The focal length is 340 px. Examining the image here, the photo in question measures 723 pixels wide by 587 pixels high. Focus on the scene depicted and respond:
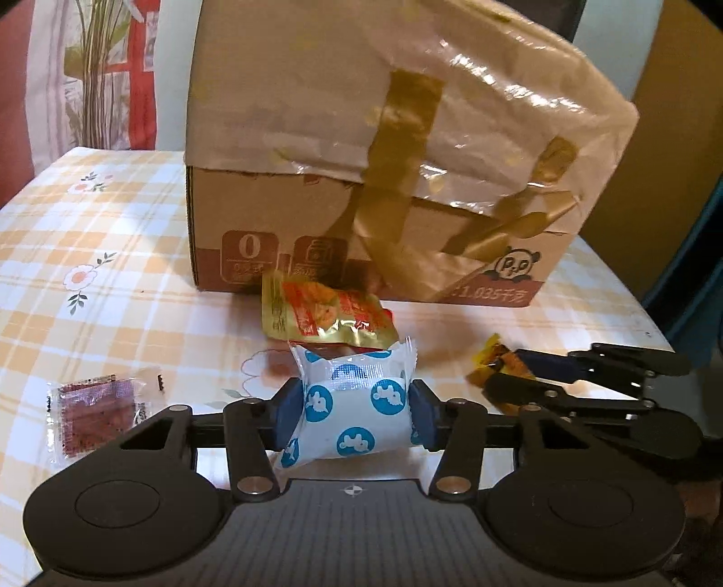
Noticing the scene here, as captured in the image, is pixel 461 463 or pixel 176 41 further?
pixel 176 41

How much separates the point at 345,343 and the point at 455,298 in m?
0.12

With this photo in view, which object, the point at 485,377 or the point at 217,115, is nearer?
the point at 217,115

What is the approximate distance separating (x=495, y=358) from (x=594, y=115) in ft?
0.60

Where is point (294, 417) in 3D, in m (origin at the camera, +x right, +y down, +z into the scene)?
(-0.023, 0.042, 0.122)

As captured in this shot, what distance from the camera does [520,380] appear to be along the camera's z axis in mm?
189

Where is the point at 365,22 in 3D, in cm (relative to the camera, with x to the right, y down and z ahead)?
(0.5, -13.0, 11.4)

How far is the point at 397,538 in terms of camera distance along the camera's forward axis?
48 millimetres

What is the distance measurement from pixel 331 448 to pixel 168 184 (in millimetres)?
327

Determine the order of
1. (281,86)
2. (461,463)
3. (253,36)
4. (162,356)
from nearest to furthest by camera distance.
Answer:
(461,463) < (253,36) < (281,86) < (162,356)

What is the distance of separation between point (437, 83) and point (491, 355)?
17.1 centimetres

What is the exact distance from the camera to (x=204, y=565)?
38mm

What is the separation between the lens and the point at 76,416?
131 mm

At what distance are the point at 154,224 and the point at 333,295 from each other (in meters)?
0.19

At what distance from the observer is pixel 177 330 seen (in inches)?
7.59

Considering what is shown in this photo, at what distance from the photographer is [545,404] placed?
0.17 meters

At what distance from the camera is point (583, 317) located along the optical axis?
318 millimetres

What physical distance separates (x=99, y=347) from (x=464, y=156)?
24.9cm

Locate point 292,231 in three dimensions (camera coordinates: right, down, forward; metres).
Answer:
(-0.037, -0.045, 0.197)

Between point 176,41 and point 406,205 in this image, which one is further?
point 176,41

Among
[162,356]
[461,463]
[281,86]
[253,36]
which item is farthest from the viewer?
[162,356]

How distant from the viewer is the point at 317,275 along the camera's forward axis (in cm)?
22.5

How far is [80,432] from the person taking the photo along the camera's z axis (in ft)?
0.41
